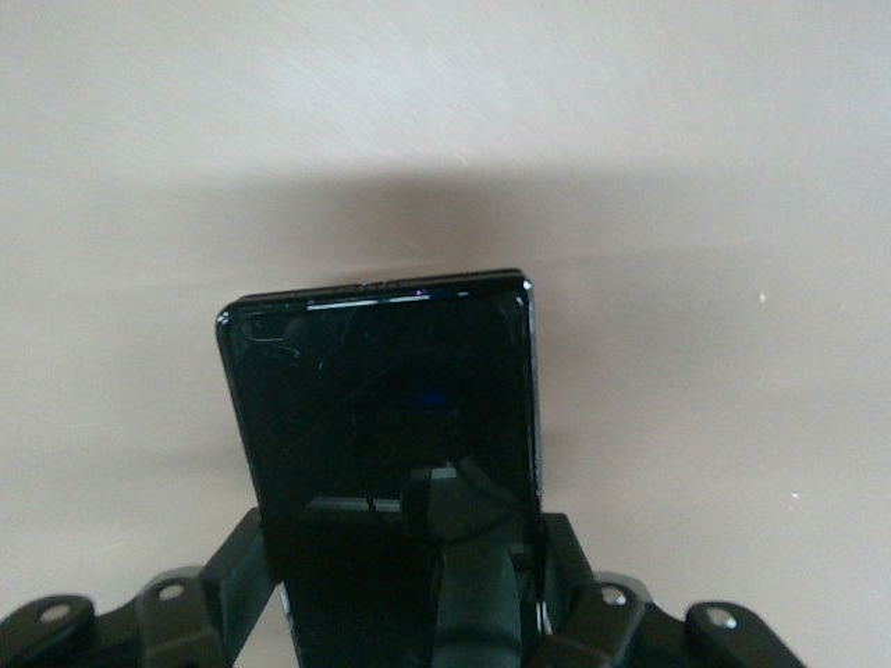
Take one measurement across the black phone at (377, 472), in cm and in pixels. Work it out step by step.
Physical size ≈ 6.9 cm
Opposite edges: (252, 478), (539, 466)
Size in pixels = √((539 - 252)² + (478 - 466)²) = 287 px
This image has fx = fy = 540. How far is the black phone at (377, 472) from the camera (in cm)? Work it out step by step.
Distance = focal length · physical size / size in pixels = 540 · 6.9 / 287 = 13.0 cm
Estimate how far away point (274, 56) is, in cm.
15.4
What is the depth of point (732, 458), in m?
0.202
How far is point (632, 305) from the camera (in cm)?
18.1
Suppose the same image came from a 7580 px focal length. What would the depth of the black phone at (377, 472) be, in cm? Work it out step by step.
Distance = focal length · physical size / size in pixels = 7580 · 6.9 / 287 = 182.2 cm
